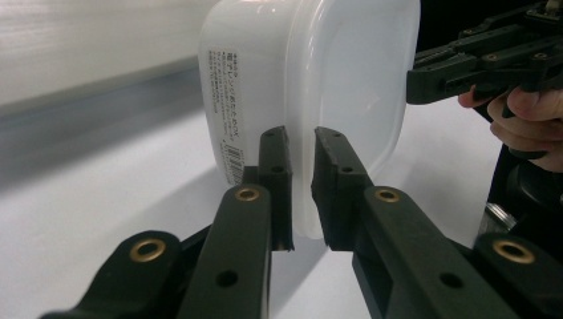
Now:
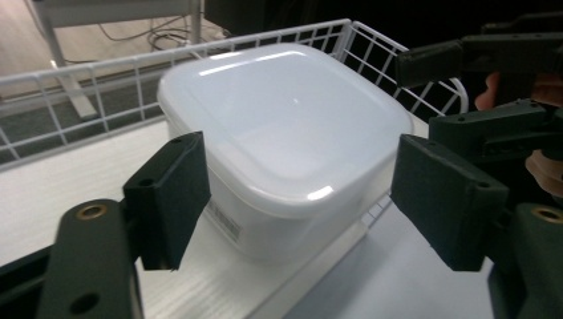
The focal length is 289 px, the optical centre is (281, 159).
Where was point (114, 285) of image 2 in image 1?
on the gripper
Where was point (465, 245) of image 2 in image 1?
on the gripper
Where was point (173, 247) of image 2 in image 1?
on the gripper
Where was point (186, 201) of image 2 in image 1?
on the gripper
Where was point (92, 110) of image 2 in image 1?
out of view
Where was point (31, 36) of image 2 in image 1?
out of view
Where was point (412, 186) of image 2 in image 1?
on the gripper
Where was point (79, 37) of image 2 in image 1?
out of view
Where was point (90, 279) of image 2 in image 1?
on the gripper
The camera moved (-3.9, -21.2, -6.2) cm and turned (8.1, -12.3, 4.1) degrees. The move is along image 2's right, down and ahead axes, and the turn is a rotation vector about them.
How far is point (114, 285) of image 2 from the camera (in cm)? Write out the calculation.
In image 1: it moves with the camera, so can't triangulate
Depth ≈ 5.1 cm
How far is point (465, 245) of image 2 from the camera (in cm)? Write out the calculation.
In image 1: it moves with the camera, so can't triangulate
Depth ≈ 7.9 cm
